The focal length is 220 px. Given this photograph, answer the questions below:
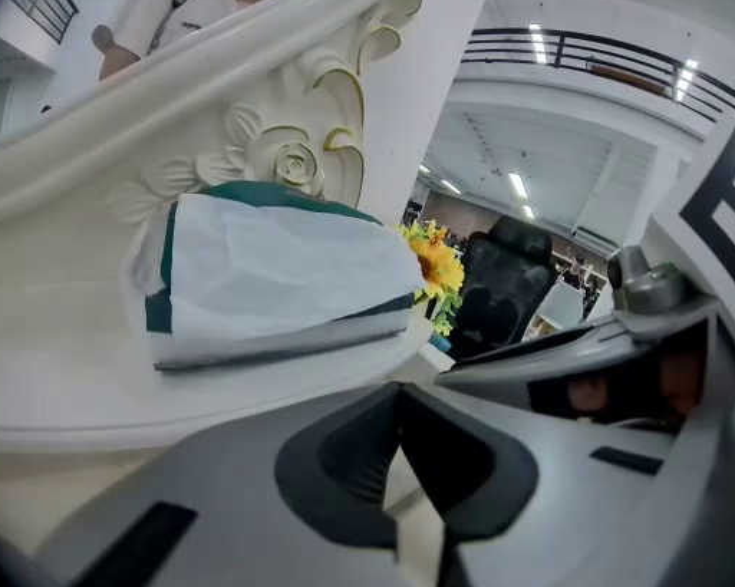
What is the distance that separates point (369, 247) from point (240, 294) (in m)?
0.085

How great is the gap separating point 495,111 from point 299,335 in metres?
2.883

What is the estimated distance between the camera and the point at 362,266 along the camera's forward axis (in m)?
0.132

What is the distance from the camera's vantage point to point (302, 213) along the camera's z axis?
0.130 metres

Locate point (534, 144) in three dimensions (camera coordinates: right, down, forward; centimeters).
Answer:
(228.1, -209.3, 208.8)

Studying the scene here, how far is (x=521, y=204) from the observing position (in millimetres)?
3766

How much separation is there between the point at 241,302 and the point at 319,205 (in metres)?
0.084

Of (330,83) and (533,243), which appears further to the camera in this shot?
(533,243)

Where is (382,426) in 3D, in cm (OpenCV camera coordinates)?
(0.5, 5.9, 8.9)

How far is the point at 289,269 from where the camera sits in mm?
102

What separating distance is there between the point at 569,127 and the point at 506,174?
7.671ft

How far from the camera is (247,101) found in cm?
11.0

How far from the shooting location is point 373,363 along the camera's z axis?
143 mm

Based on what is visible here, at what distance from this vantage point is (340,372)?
0.416 feet

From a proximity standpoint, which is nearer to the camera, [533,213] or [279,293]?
[279,293]

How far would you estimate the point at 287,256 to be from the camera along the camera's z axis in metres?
0.104

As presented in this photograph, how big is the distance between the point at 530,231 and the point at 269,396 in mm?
1251

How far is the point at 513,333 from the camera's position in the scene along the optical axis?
0.988 metres

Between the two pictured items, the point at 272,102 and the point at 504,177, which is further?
the point at 504,177

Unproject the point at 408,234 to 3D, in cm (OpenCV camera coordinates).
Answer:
(4.5, -6.6, 23.3)

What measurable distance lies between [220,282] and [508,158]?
4479 mm

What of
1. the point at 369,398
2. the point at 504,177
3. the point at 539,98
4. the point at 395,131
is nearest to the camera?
the point at 369,398

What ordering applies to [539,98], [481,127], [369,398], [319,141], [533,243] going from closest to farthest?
[369,398]
[319,141]
[533,243]
[539,98]
[481,127]
